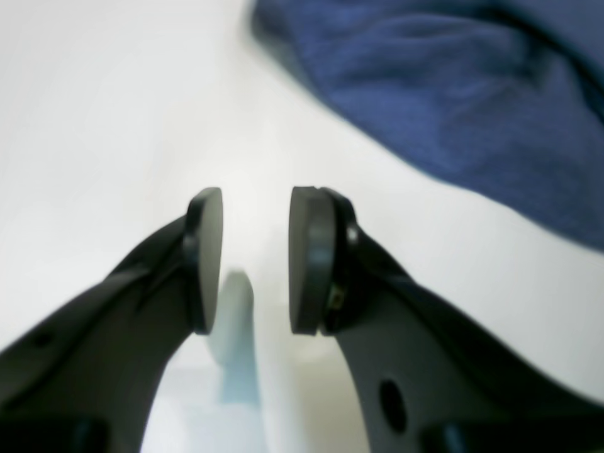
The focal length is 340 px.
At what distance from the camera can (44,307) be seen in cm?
15.8

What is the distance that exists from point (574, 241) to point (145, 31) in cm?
31.7

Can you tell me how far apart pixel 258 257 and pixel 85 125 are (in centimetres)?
12.6

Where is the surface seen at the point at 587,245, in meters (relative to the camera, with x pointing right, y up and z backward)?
(0.192, -0.013, -0.249)

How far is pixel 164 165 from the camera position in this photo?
0.192 m

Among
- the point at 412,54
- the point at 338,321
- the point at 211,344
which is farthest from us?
the point at 412,54

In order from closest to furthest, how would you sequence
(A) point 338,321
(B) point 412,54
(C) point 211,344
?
(A) point 338,321
(C) point 211,344
(B) point 412,54

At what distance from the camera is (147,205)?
0.184 meters

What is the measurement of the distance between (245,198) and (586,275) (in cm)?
23.1

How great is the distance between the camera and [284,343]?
7.26 inches

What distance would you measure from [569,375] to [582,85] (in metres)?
0.218

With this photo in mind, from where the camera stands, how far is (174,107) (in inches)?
7.99

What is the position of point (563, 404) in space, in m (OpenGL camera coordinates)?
(0.036, -0.025, -0.050)

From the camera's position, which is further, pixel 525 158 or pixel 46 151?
pixel 525 158

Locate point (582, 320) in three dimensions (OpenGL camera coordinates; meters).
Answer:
(0.179, -0.061, -0.235)

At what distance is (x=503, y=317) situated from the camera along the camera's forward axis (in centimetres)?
21.9

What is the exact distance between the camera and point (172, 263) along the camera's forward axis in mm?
82

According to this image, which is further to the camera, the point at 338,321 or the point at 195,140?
the point at 195,140

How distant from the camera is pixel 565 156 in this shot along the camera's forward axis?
258 millimetres

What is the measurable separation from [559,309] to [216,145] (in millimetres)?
240

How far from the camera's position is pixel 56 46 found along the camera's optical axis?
19.3cm

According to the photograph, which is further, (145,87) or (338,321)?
(145,87)

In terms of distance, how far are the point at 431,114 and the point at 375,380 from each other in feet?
0.686
